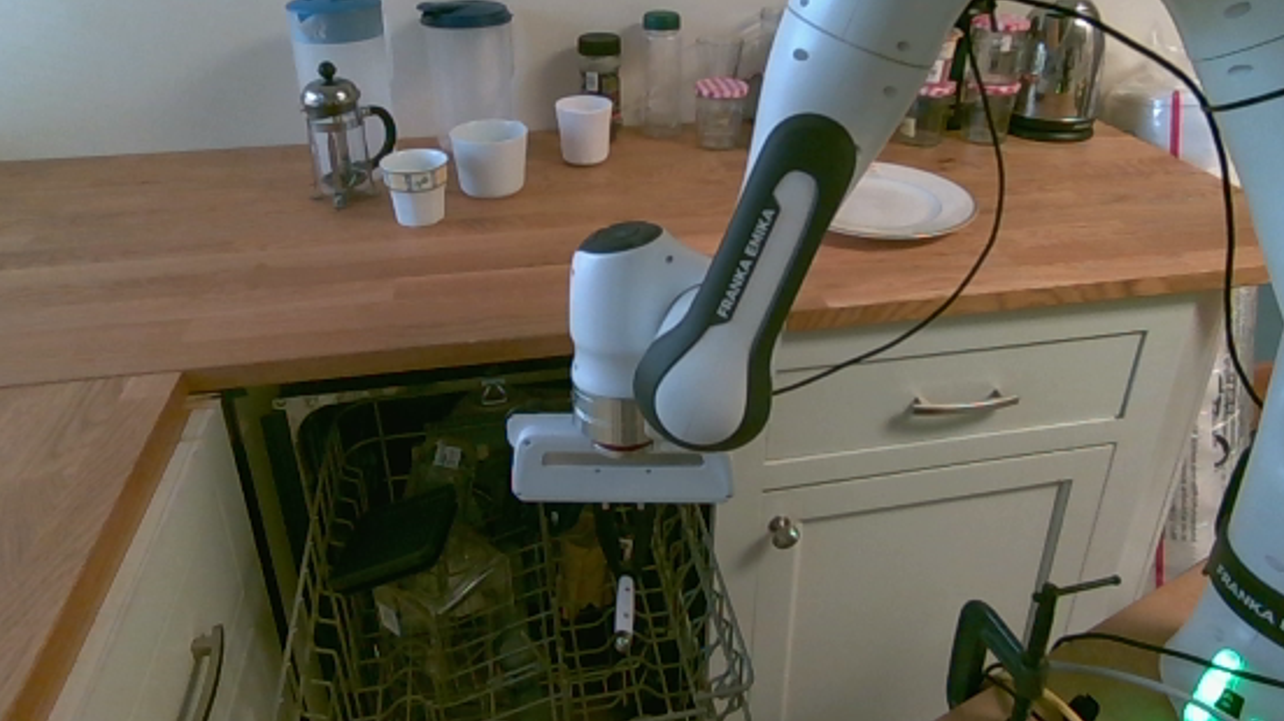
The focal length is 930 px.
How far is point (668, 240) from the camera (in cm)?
75.6
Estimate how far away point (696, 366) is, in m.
0.65
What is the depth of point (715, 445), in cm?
66.3
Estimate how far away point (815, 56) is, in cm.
62.3
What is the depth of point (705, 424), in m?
0.65
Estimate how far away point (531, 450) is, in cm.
81.7
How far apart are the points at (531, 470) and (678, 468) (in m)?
0.13
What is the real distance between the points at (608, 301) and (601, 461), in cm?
17.0
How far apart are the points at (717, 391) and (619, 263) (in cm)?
13.9
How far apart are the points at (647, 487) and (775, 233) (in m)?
0.31
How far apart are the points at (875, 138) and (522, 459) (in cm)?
41.6
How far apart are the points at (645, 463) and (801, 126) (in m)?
0.36
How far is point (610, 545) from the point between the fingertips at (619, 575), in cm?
4.5
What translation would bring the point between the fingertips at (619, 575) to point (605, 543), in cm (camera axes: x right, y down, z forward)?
-1.2, -3.9, -2.6
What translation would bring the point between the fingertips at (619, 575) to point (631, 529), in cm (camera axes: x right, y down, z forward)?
1.1, -5.4, -3.3
